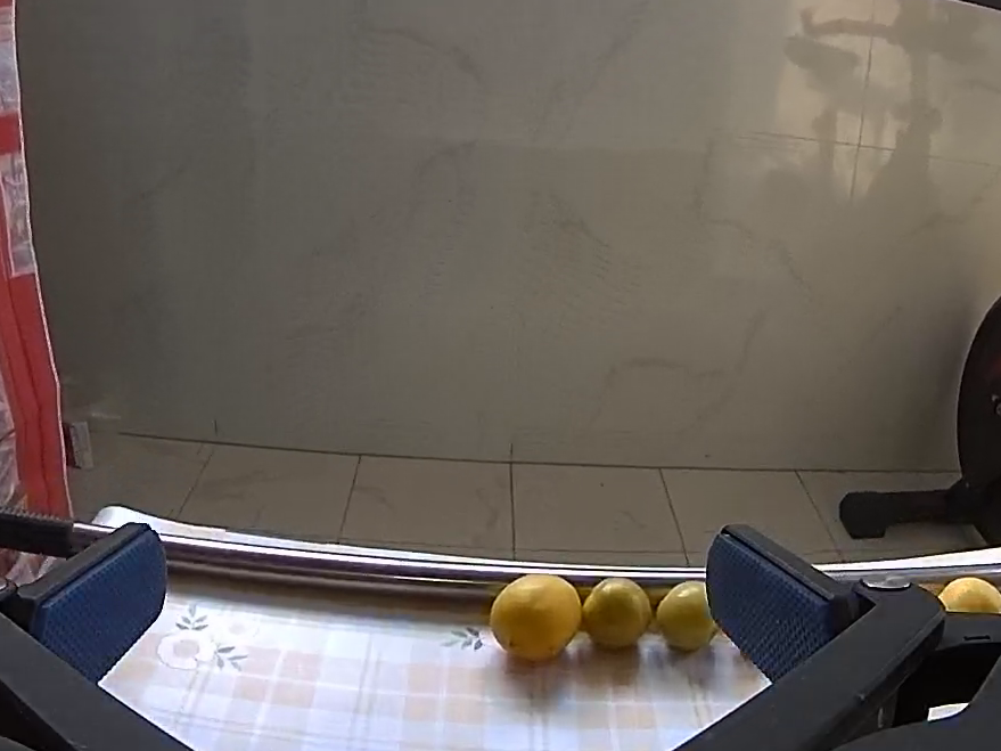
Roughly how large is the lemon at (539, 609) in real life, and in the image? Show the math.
Physical size ≈ 5.8 cm
Opposite edges: (508, 652), (562, 579)
Size in pixels = √((562 − 508)² + (652 − 579)²) = 91 px
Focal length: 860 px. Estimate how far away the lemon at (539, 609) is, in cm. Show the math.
Distance = focal length × physical size ÷ size in pixels = 860 × 5.8 ÷ 91 = 54.8 cm
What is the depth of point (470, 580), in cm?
57.2
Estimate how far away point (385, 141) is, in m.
1.454
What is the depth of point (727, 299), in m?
1.514
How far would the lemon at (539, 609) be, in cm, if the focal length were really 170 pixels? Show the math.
Distance = focal length × physical size ÷ size in pixels = 170 × 5.8 ÷ 91 = 10.8 cm
